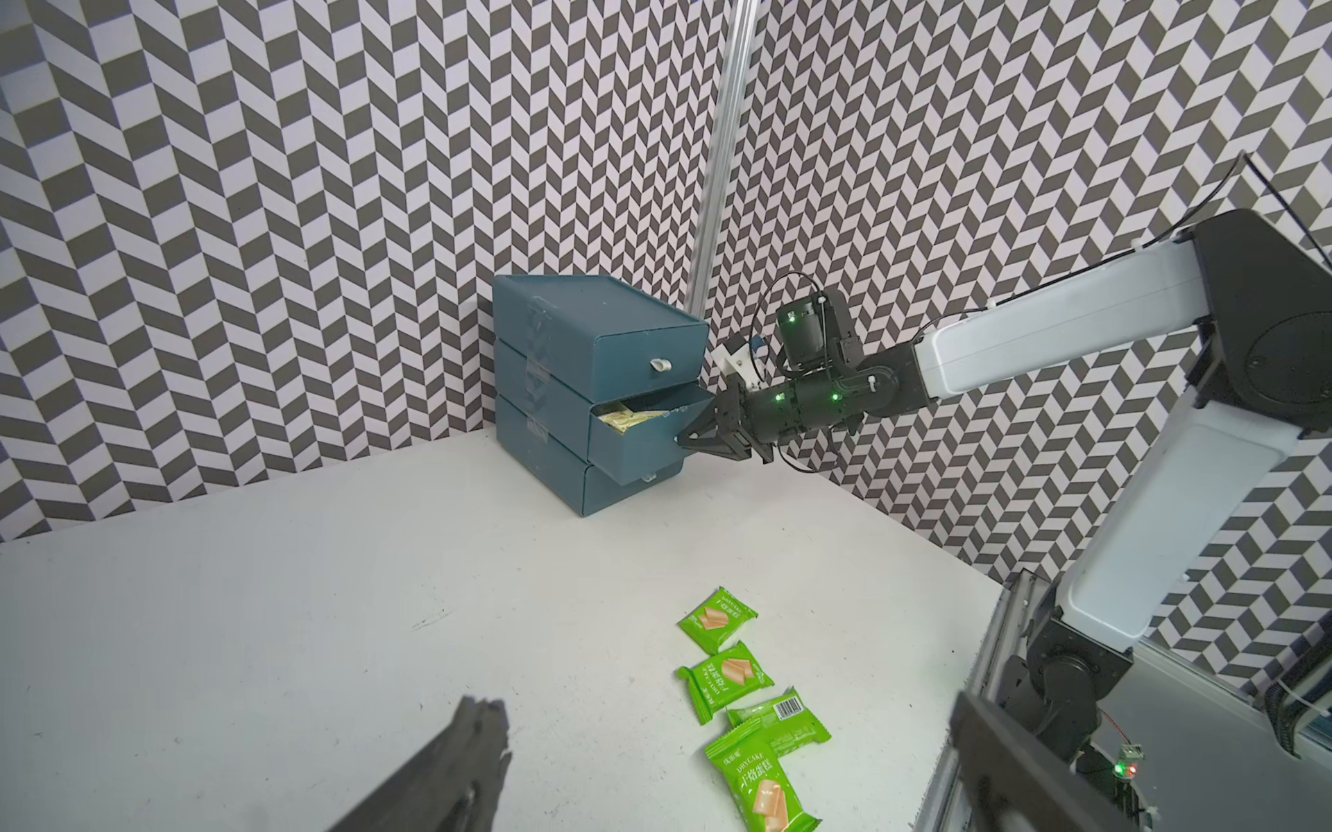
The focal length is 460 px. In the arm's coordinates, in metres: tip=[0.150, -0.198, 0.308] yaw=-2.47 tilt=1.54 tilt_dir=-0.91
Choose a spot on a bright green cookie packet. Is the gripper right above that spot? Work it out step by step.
Bright green cookie packet: at (793, 726)
Spot straight below the gripper: below the image
Offset right in the image ~ 0.144 m
Offset up in the image ~ 0.192 m
Image right, in the arm's axes = (cos(yaw), sin(yaw)) = (cos(-2.47), sin(-2.47)) = (-0.783, -0.622)
Image up, in the arm's axes = (-sin(yaw), cos(yaw)) = (0.622, -0.783)
Move = offset right * image right + offset up * image up = 0.144 * (-0.783, -0.622) + 0.192 * (0.622, -0.783) = (0.007, -0.240) m
Target = tip + move = (0.150, -0.198) + (0.007, -0.240) = (0.157, -0.438) m
Length of the move = sqrt(0.007**2 + (-0.240)**2) = 0.240 m
Lined up (within 0.02 m)? 0.240 >= 0.02, so no
